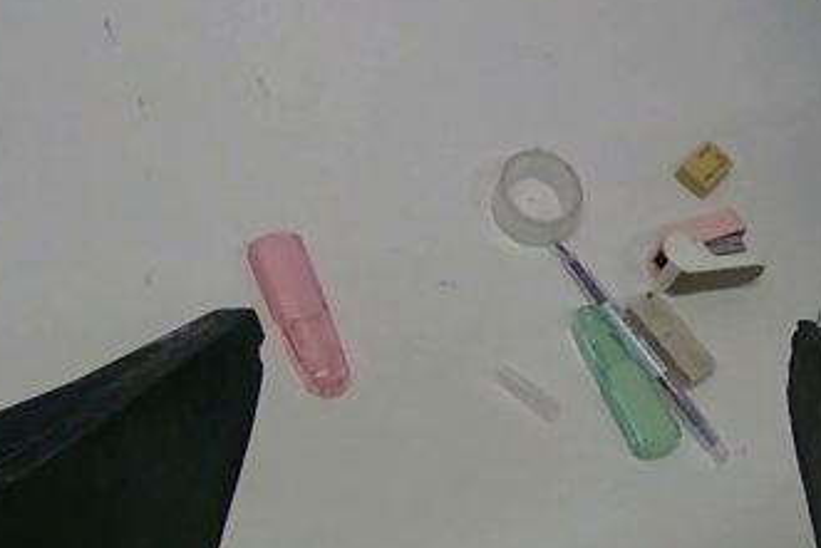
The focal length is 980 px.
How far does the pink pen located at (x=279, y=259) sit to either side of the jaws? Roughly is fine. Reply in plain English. Roughly 0.13 meters to the left for the pink pen located at (x=279, y=259).
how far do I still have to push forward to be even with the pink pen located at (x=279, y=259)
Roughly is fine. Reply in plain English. 0.20 meters ahead.
